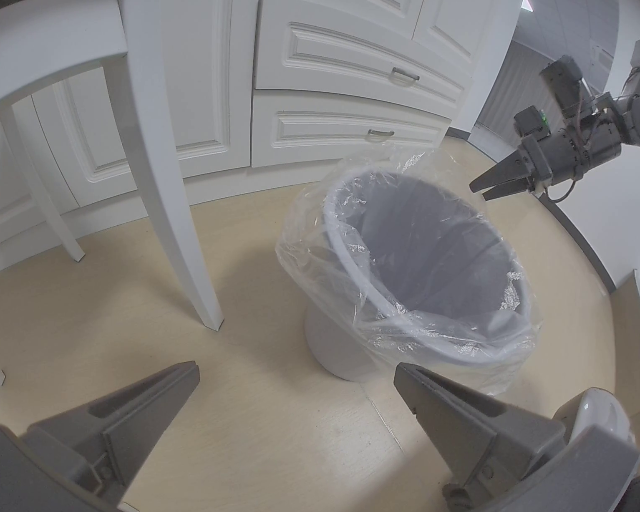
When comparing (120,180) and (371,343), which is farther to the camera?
(120,180)

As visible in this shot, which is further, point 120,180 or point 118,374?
point 120,180

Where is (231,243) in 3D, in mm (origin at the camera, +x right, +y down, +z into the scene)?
(-187, -28, 433)

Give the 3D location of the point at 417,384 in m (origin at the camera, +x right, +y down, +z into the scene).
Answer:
(0.040, 0.050, 0.075)

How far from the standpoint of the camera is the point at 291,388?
28.7 centimetres

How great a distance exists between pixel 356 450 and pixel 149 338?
0.363 m

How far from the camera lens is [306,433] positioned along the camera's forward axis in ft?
0.819

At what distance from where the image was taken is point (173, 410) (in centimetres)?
6.2

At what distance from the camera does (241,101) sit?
0.354m

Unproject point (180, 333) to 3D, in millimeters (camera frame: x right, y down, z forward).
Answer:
(-221, 125, 290)

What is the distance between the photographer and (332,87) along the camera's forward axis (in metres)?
0.417

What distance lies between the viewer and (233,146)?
0.420m

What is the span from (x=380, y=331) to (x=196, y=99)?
1.501 feet

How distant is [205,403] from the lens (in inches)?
9.45

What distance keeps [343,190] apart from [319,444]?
0.328 meters

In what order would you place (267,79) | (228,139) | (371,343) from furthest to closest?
(228,139)
(267,79)
(371,343)

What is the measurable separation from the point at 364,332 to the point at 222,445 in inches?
10.67

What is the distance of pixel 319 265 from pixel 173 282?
0.333m

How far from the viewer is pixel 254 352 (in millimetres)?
307

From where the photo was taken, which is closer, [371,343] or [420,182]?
[371,343]

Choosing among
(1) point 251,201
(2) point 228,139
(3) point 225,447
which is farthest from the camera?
(1) point 251,201

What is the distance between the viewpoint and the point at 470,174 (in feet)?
3.807

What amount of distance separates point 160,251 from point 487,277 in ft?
1.803
